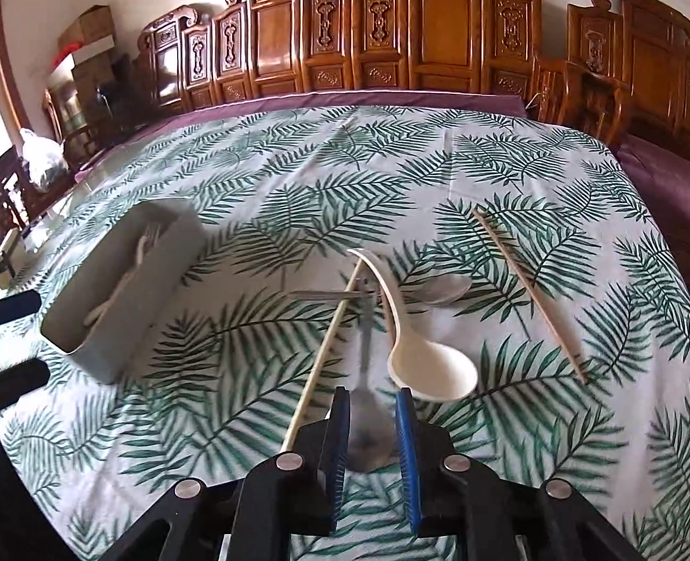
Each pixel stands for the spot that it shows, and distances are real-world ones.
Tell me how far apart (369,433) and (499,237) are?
22.3 centimetres

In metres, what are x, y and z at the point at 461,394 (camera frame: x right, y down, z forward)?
(0.070, 0.068, 0.183)

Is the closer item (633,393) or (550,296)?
(633,393)

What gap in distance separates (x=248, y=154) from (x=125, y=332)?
0.374 m

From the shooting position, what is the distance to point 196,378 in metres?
0.237

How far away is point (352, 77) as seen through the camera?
115.9 cm

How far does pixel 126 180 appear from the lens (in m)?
0.605

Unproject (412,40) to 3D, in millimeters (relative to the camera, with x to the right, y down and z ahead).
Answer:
(227, -913, 992)

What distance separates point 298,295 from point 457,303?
5.13 inches

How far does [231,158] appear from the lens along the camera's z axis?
0.531m

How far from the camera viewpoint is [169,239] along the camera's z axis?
29.8 centimetres

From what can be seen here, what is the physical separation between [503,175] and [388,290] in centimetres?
25.9

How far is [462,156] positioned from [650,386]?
370 millimetres

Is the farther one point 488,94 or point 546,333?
point 488,94

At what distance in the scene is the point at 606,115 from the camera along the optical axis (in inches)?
21.67

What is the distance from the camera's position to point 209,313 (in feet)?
0.927

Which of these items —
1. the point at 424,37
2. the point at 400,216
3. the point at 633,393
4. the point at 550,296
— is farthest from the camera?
the point at 424,37

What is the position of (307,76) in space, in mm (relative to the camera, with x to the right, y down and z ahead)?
(-174, -867, 1214)

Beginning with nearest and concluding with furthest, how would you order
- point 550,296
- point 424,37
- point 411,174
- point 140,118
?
point 550,296, point 411,174, point 424,37, point 140,118

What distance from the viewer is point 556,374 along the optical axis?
196mm

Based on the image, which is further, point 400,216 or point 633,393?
point 400,216

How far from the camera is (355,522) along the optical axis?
15.3 centimetres

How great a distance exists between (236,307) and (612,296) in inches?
13.56
